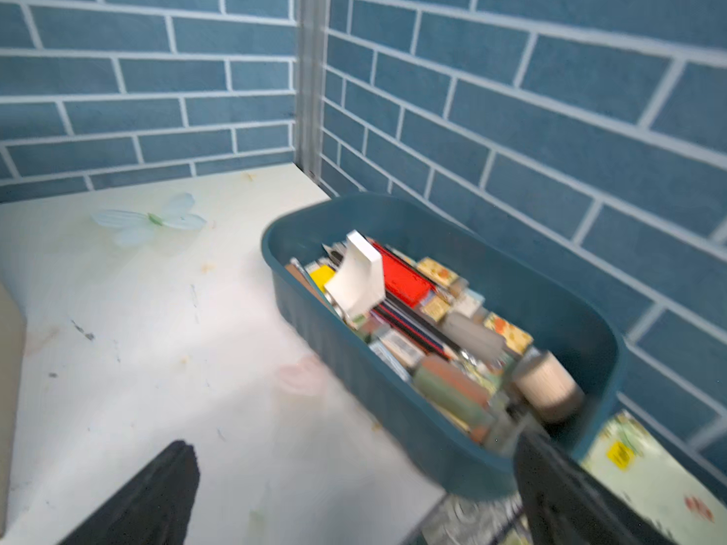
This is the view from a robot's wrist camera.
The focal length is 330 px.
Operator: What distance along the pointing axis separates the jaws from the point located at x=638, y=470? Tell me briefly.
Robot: It's 6.8 cm.
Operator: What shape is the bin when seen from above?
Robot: A long rectangle with rounded corners
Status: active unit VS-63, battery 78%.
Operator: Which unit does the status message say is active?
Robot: The active unit is VS-63.
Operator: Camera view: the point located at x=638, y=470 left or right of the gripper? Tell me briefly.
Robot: Right, I think.
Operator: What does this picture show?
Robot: A blue-green bin holding pencils, small boxes and other odds and ends sits on a white surface beside a blue brick-patterned wall, with two dark gripper fingers at the bottom edge.
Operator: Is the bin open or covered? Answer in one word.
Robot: Open
